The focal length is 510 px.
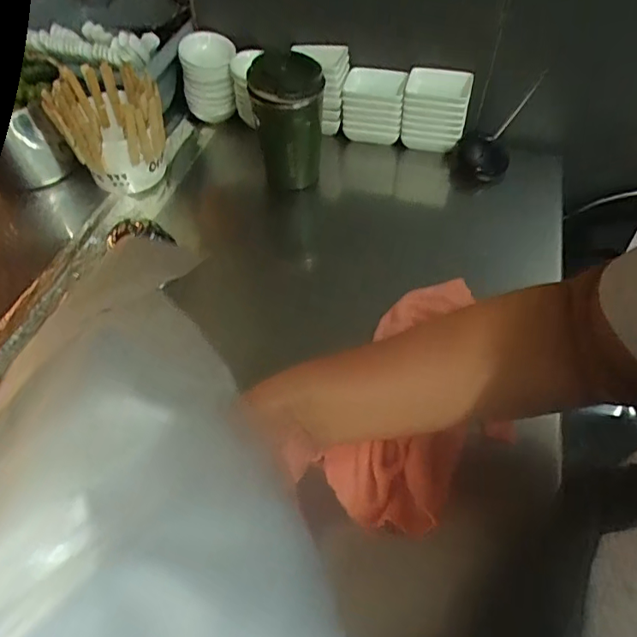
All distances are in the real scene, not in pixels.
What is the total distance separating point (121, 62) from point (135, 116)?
113 millimetres

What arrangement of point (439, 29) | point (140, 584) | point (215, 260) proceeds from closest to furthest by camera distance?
1. point (140, 584)
2. point (439, 29)
3. point (215, 260)

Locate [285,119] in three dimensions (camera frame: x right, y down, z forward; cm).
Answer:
(-3.6, -22.0, 56.4)

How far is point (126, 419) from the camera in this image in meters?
0.149

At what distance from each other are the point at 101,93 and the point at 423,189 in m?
0.438

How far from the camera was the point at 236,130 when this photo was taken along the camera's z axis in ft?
2.422

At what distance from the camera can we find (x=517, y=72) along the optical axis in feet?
2.192

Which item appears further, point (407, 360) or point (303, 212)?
point (303, 212)

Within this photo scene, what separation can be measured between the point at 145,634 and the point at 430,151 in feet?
2.176

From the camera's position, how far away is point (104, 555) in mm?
125

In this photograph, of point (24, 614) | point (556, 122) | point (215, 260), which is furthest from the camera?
point (215, 260)

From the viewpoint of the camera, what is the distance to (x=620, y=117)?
619mm

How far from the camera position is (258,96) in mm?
558

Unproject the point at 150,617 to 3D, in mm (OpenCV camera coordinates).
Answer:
(-45, 81, 139)

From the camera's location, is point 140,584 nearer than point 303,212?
Yes

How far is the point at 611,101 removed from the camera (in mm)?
588

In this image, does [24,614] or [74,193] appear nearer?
[24,614]

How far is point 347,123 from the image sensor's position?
69.6cm

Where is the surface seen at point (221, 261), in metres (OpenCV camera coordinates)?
(-0.156, -0.091, 0.821)

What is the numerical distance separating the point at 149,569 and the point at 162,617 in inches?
0.60

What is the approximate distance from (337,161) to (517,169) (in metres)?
0.251

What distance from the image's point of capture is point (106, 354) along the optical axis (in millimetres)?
157

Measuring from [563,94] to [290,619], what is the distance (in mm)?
601
